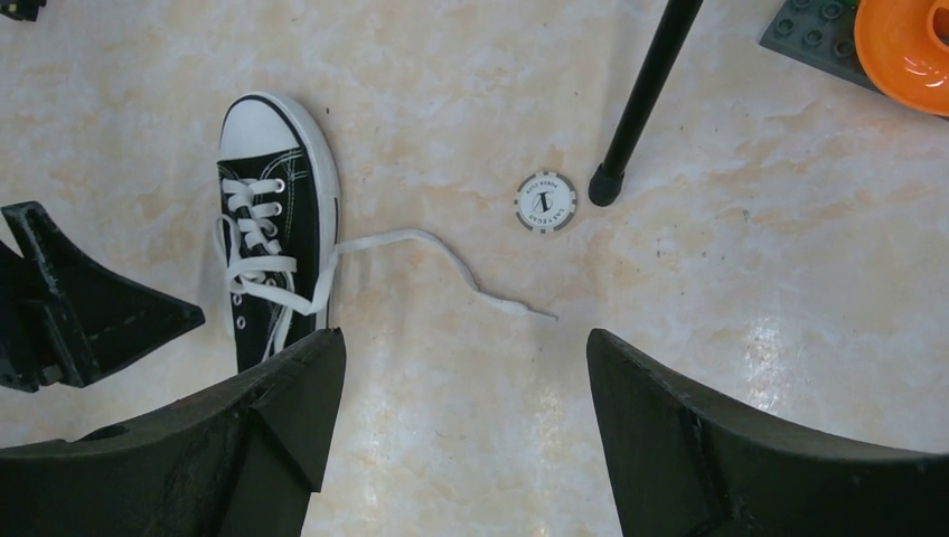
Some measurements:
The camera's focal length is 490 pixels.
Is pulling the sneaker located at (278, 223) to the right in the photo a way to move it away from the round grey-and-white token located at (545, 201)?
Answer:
no
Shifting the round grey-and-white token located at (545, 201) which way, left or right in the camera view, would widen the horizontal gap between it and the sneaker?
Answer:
right
